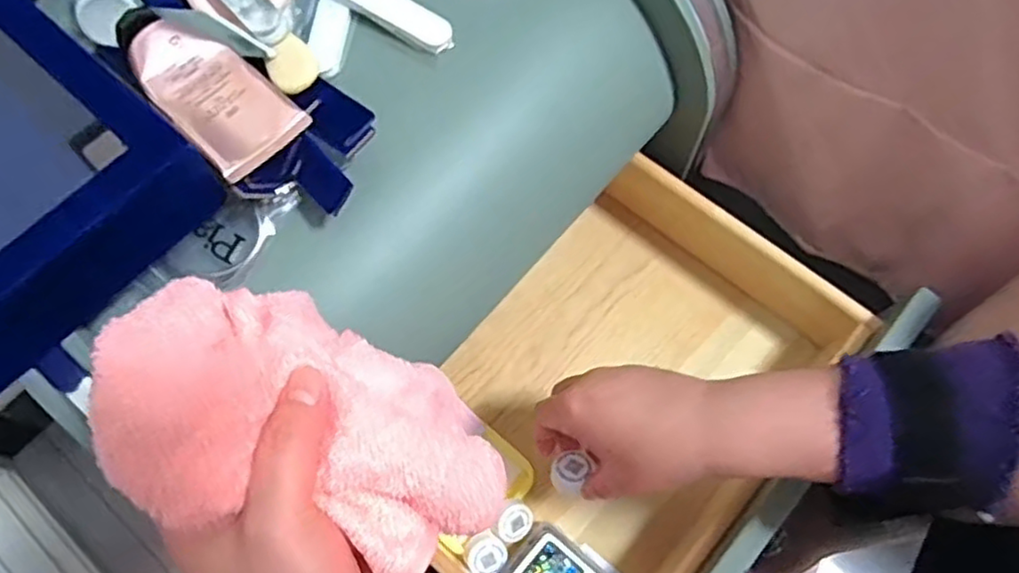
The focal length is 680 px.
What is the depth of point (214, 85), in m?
0.346
